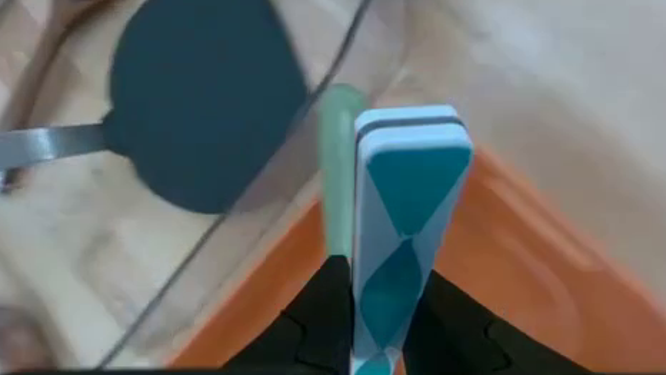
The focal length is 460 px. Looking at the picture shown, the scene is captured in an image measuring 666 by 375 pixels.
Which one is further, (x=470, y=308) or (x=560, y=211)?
(x=560, y=211)

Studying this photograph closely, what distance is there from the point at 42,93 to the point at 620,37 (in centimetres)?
32.0

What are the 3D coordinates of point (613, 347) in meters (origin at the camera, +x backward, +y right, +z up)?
(-0.199, 0.122, -0.069)

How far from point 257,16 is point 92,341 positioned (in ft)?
0.701

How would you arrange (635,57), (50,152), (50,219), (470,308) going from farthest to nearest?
1. (50,219)
2. (50,152)
3. (635,57)
4. (470,308)

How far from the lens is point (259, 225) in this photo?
0.815ft

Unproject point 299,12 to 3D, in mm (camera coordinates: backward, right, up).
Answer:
(-244, -18, 91)

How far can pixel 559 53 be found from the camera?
21.1 centimetres

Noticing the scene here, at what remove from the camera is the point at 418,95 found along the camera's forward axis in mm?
228

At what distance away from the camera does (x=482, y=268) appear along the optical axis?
0.712ft

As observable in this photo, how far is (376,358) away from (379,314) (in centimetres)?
1.2

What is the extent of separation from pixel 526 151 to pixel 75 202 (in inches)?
10.14

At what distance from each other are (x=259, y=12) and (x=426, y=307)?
8.20 inches

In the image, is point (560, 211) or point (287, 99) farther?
point (287, 99)

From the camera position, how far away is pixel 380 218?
0.212ft

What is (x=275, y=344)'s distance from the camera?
65mm

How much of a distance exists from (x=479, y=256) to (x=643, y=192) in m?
0.075

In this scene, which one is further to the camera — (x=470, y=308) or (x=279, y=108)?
(x=279, y=108)

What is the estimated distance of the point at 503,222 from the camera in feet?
0.707

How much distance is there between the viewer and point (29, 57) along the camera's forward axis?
293mm

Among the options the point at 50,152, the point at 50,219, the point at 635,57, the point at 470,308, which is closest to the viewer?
the point at 470,308

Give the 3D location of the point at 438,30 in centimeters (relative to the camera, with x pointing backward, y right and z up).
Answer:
(-22.5, 5.1, 7.5)

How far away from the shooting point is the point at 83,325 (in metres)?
0.280
